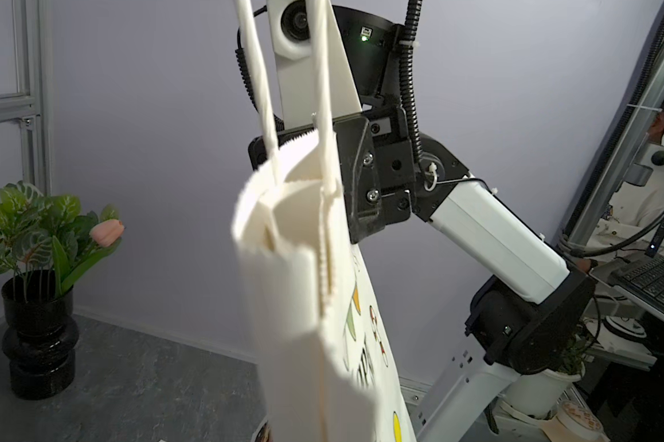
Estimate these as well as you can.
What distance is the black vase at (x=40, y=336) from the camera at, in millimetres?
About 597 millimetres.
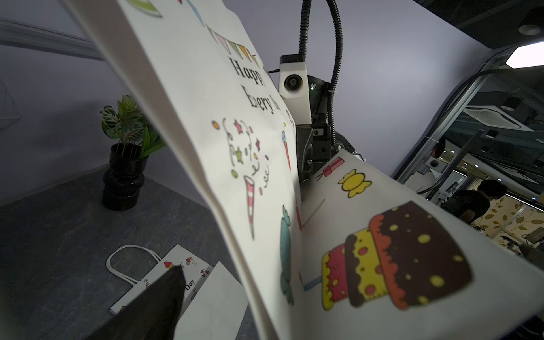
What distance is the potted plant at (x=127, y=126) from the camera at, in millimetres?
About 534 millimetres.
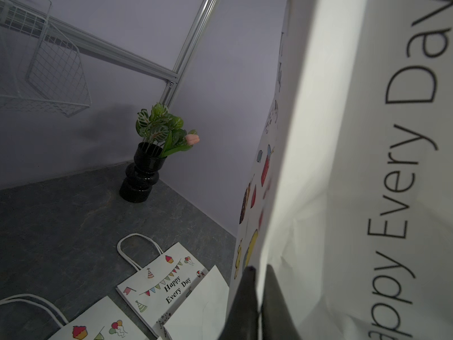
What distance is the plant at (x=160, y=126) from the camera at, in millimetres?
About 617 millimetres.
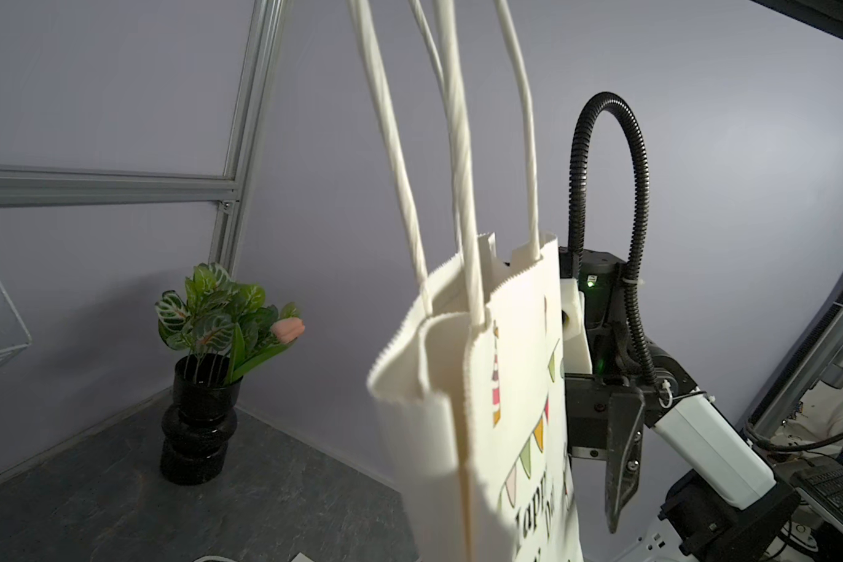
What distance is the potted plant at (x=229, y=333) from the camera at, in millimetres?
About 618 millimetres.
